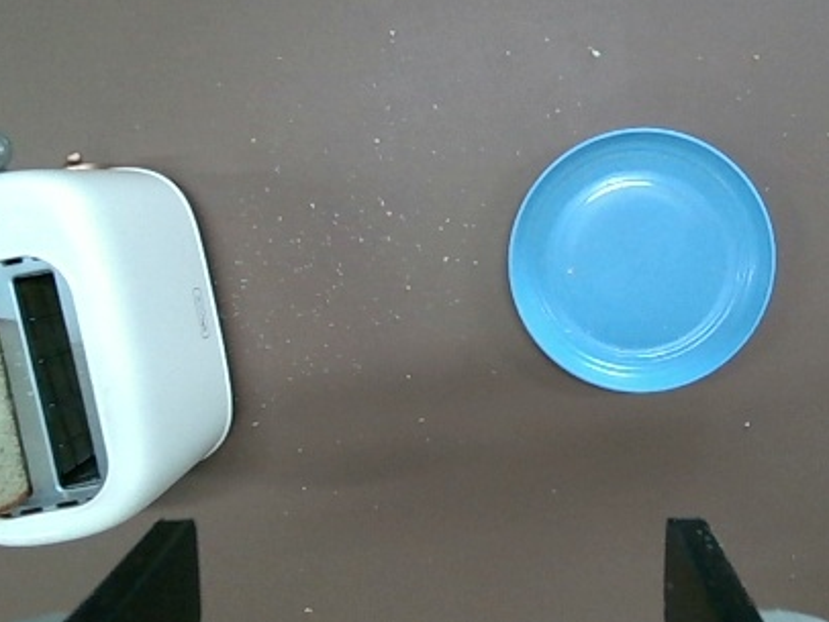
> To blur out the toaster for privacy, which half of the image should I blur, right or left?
left
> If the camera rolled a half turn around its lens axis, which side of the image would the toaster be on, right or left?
right
